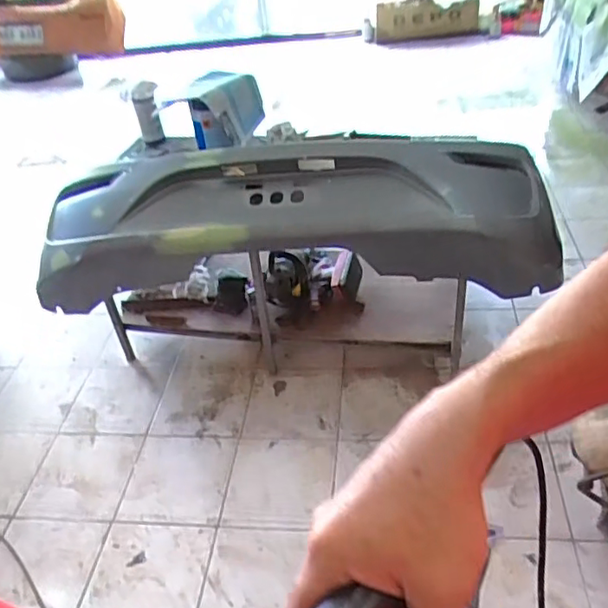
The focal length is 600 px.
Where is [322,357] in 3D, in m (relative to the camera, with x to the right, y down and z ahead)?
(0.061, 0.174, 1.970)

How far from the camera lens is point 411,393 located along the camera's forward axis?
1976mm

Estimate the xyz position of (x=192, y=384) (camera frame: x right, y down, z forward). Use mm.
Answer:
(-378, 272, 2052)

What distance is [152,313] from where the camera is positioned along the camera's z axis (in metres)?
2.111

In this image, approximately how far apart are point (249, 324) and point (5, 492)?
2.907 ft

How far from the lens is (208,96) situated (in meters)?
1.950

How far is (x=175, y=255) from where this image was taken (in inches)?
64.90

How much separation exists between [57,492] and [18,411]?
1.488ft

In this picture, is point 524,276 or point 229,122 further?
point 229,122

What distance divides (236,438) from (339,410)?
12.75 inches

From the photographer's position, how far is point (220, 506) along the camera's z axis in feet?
5.457

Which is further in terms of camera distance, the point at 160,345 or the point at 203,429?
the point at 160,345

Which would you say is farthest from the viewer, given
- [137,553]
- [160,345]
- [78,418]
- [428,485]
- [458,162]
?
[160,345]

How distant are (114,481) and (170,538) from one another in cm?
27.7

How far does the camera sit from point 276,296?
2.100m

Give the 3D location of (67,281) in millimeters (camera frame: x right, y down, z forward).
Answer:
(-692, -67, 1770)

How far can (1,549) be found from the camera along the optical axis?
5.278ft

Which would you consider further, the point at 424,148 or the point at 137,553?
the point at 424,148

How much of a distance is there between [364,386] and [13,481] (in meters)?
1.101

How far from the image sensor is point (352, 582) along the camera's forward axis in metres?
0.291

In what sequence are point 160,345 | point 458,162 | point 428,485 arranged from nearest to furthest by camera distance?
point 428,485
point 458,162
point 160,345

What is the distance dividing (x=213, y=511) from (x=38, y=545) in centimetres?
46.9

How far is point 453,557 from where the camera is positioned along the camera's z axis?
0.931ft
